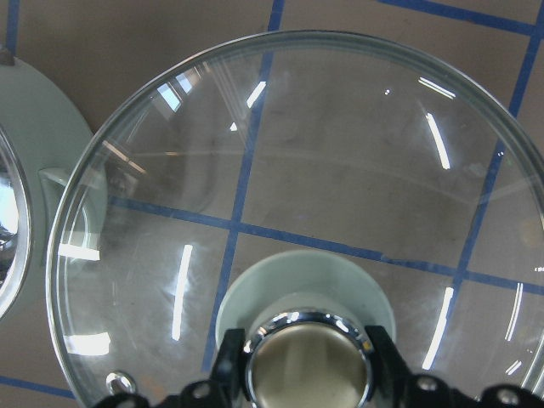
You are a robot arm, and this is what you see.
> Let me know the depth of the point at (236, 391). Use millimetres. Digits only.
126
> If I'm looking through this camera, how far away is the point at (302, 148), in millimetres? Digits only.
331
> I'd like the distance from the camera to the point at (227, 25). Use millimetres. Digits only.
361
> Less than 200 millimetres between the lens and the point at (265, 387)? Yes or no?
Yes
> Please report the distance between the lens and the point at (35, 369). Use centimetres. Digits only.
44.1
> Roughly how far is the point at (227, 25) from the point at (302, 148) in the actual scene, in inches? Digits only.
5.5
